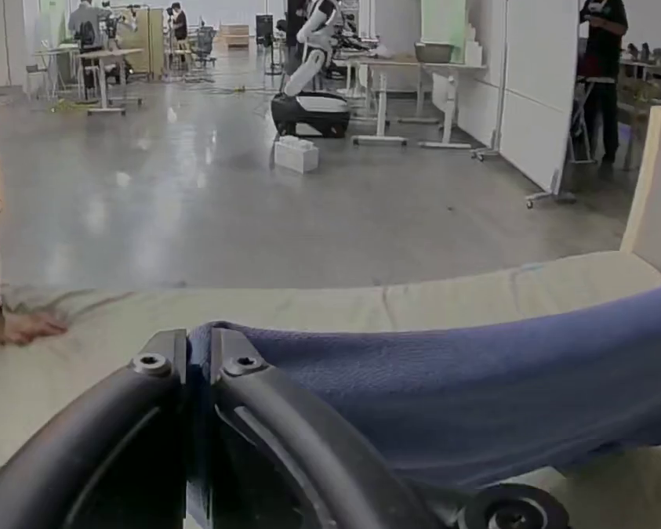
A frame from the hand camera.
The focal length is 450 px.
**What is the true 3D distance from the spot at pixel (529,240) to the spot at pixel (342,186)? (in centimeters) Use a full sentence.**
The direct distance between the spot at pixel (529,240) and the spot at pixel (342,186) works out to 122.8 centimeters.

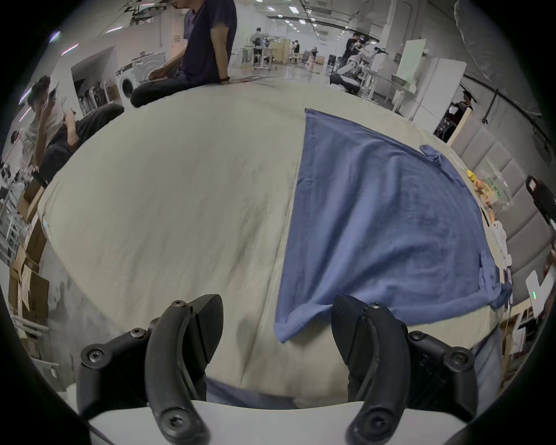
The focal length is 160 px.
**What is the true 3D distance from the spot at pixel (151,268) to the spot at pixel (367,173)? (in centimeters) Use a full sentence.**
The direct distance between the spot at pixel (151,268) and the spot at pixel (367,173) works out to 34.5 centimeters.

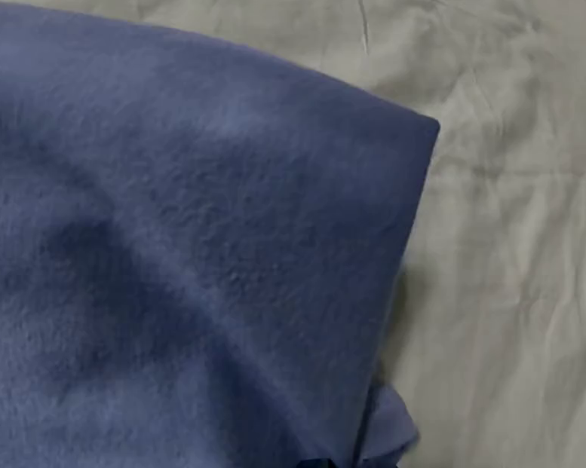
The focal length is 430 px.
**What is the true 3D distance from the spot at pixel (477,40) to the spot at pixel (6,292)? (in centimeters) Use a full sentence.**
The direct distance between the spot at pixel (477,40) and the spot at pixel (6,292) works out to 29.6 centimeters.

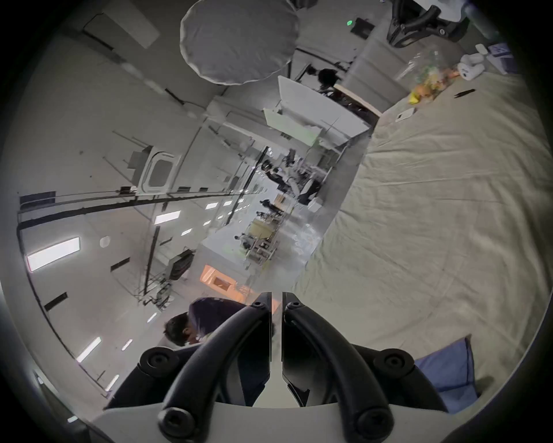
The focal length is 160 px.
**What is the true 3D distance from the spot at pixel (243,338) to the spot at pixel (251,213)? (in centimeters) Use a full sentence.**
The direct distance between the spot at pixel (243,338) and the spot at pixel (251,213) works out to 720.2 centimeters.

